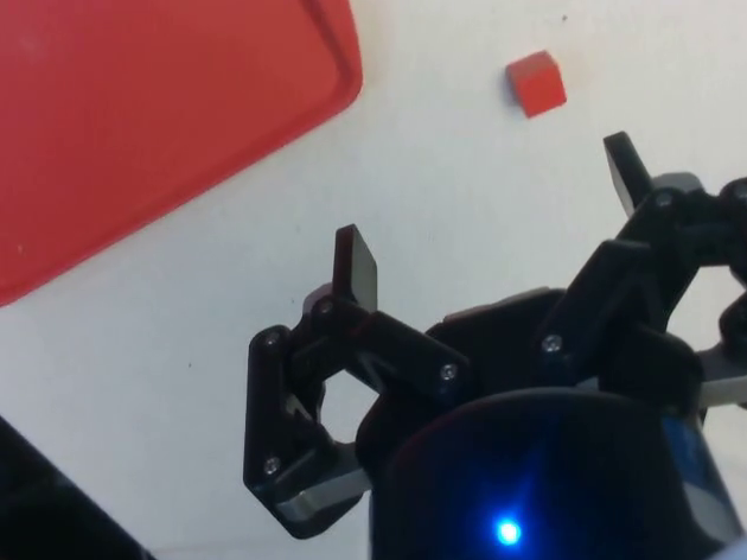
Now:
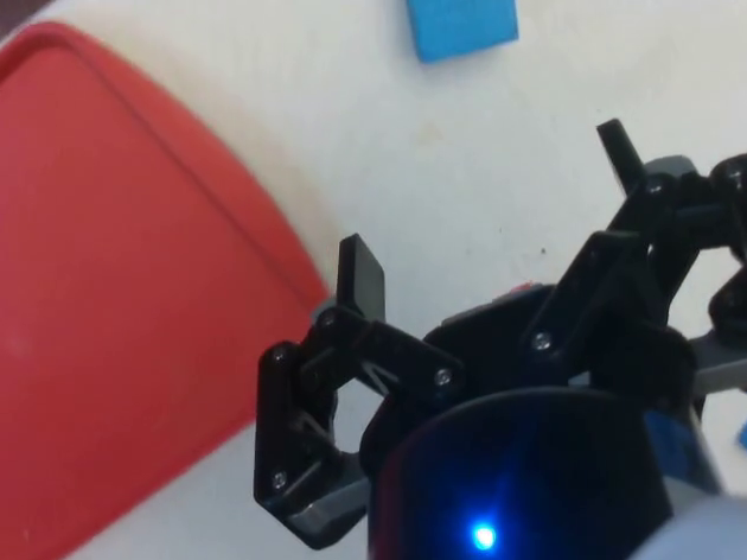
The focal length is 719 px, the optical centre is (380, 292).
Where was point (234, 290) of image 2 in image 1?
[263, 13]
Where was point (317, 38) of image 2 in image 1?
out of view
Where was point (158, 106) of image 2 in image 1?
out of view
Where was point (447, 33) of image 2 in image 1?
out of view
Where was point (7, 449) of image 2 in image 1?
[15, 153]
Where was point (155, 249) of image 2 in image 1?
out of view
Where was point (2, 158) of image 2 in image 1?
out of view
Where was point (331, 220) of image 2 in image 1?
out of view
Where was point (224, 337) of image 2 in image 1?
[246, 64]
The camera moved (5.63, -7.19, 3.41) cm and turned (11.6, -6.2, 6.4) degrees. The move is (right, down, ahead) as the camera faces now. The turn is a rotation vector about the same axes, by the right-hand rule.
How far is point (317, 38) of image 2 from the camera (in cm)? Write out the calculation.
In image 1: out of view, so can't triangulate
Depth: about 39.7 cm
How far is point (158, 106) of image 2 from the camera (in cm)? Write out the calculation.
In image 1: out of view, so can't triangulate
Depth: about 38.5 cm
